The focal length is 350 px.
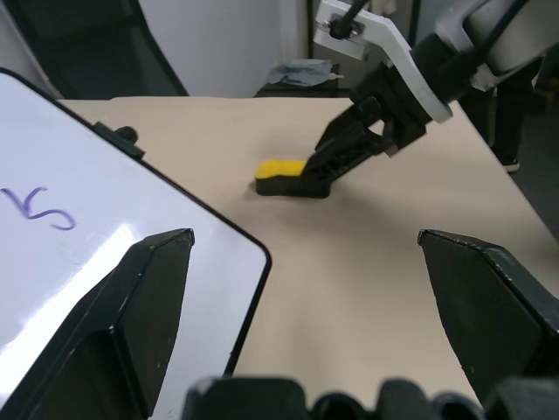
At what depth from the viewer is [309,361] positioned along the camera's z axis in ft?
0.67

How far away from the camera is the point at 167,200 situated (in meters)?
0.20

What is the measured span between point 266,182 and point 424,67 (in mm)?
170

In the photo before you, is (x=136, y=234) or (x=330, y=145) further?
(x=330, y=145)

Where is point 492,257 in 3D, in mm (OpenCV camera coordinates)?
(45, 9, 72)

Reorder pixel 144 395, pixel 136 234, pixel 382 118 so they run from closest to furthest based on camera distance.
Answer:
pixel 144 395 < pixel 136 234 < pixel 382 118

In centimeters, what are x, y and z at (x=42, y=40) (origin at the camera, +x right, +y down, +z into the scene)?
(-54.5, -39.9, 78.2)

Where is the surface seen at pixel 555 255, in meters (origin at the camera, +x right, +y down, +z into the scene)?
(0.209, 0.032, 0.256)

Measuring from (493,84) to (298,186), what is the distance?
0.17 meters

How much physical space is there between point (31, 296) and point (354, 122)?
0.744 feet

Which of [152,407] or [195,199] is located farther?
[195,199]

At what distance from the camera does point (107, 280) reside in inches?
2.63

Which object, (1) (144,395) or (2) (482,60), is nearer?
(1) (144,395)

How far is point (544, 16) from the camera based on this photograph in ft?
0.64

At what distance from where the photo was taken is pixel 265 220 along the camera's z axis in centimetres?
31.7

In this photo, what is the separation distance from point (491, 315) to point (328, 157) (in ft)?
0.70

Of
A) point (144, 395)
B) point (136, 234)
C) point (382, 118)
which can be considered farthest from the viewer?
point (382, 118)

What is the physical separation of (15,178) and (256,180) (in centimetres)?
21.6

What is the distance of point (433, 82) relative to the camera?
0.750ft

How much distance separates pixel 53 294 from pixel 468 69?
0.26 m

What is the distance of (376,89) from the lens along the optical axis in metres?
0.25

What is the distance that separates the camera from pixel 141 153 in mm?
205

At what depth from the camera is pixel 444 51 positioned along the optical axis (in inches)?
8.80
